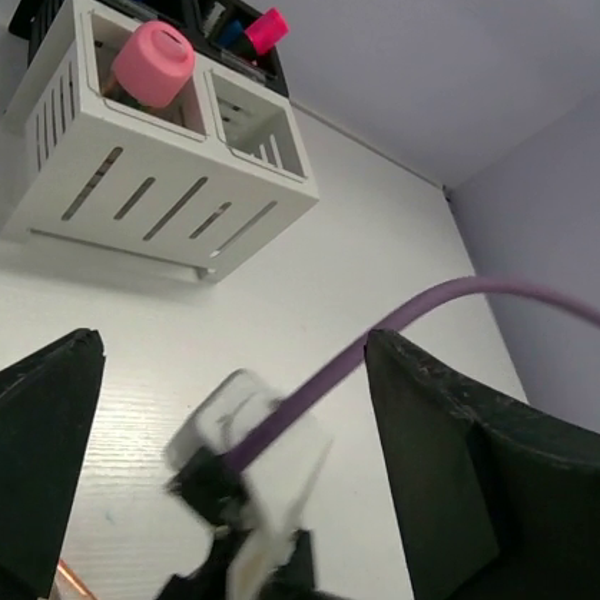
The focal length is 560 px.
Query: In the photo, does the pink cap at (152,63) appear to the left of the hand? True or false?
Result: True.
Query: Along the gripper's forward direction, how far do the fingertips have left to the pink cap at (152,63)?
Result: 223 mm.
